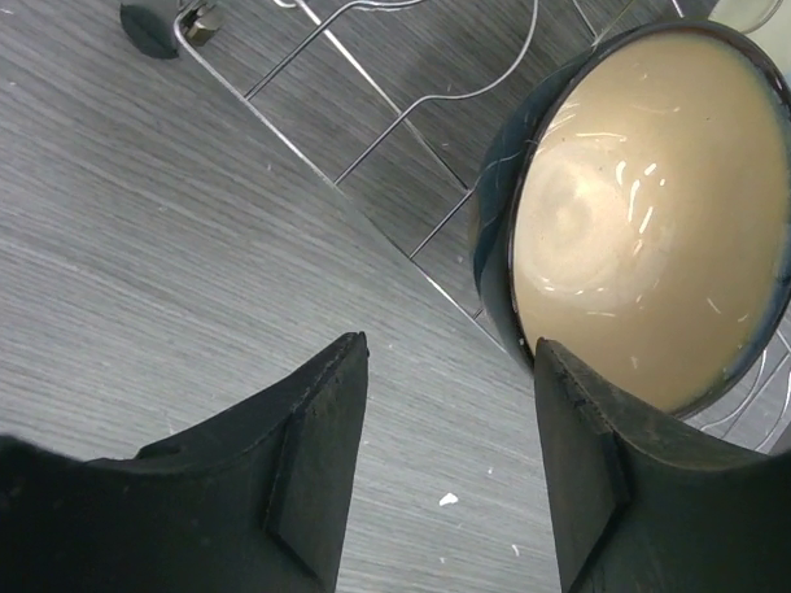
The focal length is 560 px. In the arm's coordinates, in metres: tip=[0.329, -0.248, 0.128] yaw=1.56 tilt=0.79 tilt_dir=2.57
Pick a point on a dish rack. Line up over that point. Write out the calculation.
Dish rack: at (787, 373)
Going straight down, the gripper lands at: (332, 278)
Gap right in the image ≈ 0.329 m
Gap up in the image ≈ -0.102 m
Image right, in the arm's axes = (cos(yaw), sin(yaw)) = (cos(1.56), sin(1.56)) = (0.011, 1.000)
Image up, in the arm's axes = (-sin(yaw), cos(yaw)) = (-1.000, 0.011)
Move = gap right × image right + gap up × image up = 0.329 × (0.011, 1.000) + (-0.102) × (-1.000, 0.011) = (0.106, 0.328) m
Goal = tip + move = (0.329, -0.248) + (0.106, 0.328) = (0.435, 0.080) m
Distance to move = √(0.106² + 0.328²) = 0.345 m
Lined up to begin with (within 0.02 m)? 0.345 ≥ 0.02, so no
